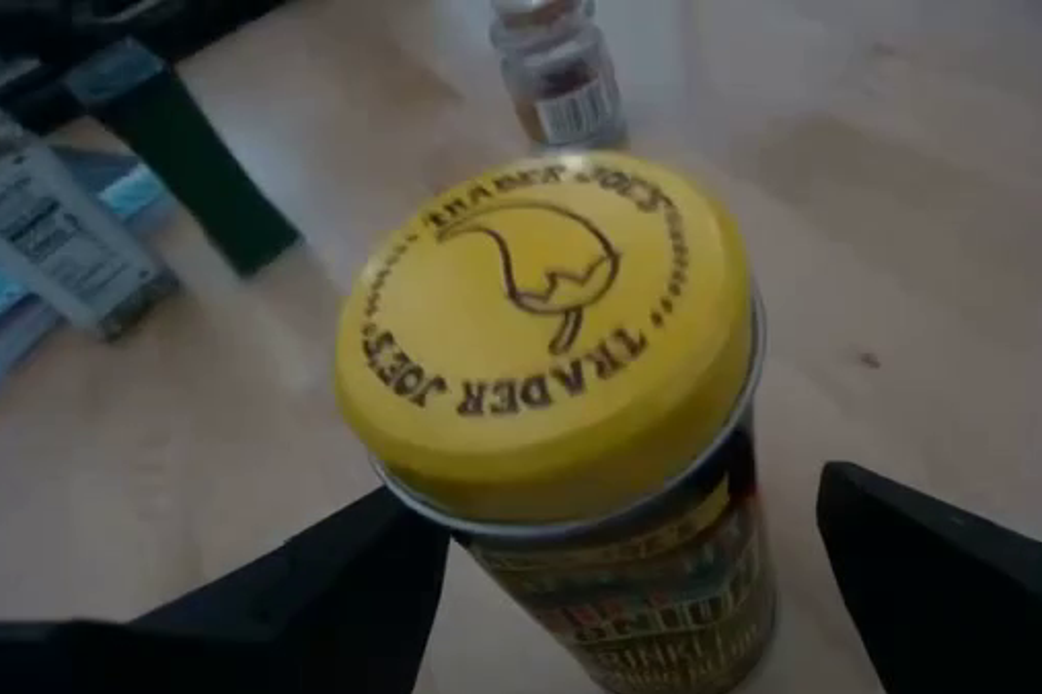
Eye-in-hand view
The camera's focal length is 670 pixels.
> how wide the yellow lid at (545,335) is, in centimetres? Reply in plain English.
Side to side, the width of the yellow lid at (545,335) is about 4.7 cm.
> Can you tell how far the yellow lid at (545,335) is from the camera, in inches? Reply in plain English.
The z-distance from the camera to the yellow lid at (545,335) is 2.8 in.
